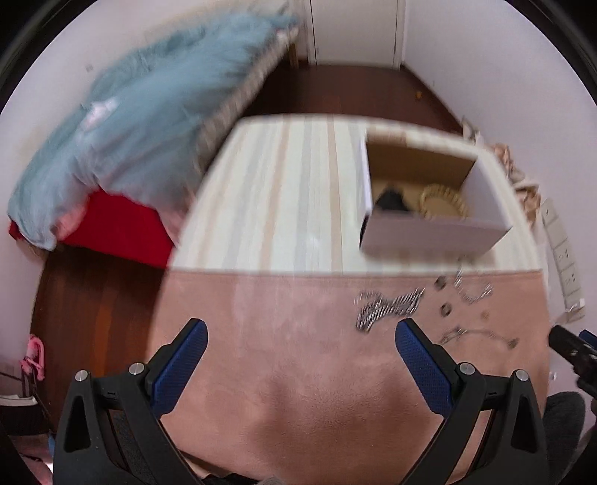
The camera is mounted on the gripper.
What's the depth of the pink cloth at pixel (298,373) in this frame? Roughly 20.3 centimetres
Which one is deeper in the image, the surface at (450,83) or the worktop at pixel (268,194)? The surface at (450,83)
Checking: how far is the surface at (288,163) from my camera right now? Roughly 33.4 centimetres
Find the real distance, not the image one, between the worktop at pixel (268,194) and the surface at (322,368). Roughly 23.0 centimetres
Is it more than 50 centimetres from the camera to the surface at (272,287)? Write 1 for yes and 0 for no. 0
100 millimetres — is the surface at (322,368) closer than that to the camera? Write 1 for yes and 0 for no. 0
